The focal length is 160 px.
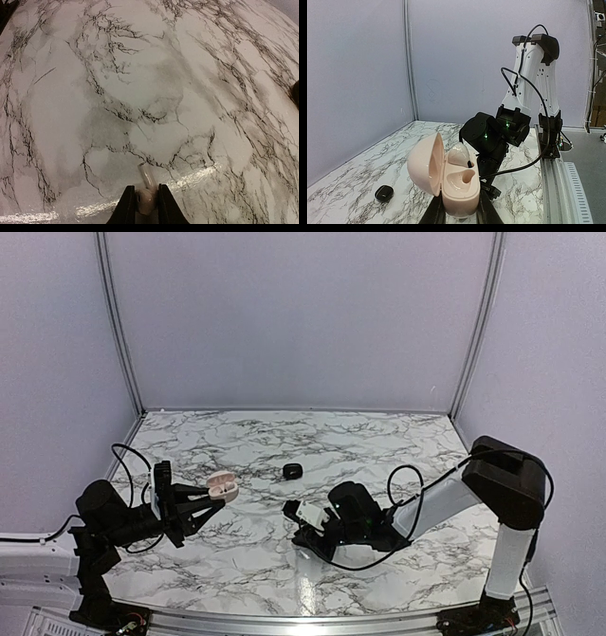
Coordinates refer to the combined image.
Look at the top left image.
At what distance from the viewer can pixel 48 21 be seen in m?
0.196

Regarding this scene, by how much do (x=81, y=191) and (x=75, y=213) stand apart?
18 mm

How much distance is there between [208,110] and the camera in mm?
127

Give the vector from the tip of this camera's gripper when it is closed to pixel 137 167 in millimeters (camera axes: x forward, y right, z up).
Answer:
(11, -7, 13)

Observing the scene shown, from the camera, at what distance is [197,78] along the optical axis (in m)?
0.143

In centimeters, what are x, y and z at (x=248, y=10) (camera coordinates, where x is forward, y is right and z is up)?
(24.2, 21.4, 21.1)

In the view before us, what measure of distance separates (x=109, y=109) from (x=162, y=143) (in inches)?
1.93

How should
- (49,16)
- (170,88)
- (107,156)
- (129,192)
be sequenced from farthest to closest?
(49,16) > (170,88) > (107,156) > (129,192)

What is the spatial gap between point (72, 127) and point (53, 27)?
168mm

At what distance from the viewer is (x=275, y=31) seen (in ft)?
0.701

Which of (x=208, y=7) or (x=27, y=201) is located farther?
(x=208, y=7)

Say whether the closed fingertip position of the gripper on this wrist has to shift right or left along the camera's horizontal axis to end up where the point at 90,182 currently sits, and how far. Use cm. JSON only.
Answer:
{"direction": "left", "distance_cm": 3.9}

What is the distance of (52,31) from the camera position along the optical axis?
7.05 inches

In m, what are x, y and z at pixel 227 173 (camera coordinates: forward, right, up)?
(0.103, 0.060, -0.046)

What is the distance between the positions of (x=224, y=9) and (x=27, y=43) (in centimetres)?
32.8

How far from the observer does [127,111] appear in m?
0.125

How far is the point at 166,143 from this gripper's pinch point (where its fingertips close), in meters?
0.038

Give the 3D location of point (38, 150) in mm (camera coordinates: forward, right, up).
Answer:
(106, -85, -32)

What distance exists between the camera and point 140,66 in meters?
0.147

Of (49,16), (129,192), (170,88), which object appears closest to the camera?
(129,192)

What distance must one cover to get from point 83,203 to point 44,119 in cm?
7.7

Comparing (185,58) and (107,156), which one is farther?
(185,58)

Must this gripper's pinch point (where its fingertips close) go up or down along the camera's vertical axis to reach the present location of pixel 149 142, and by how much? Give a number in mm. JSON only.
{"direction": "up", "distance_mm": 29}

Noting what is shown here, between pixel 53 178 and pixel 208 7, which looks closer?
pixel 53 178

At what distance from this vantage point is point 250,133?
11.8 centimetres

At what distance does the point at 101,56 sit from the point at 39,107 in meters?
0.078

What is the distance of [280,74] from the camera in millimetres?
156
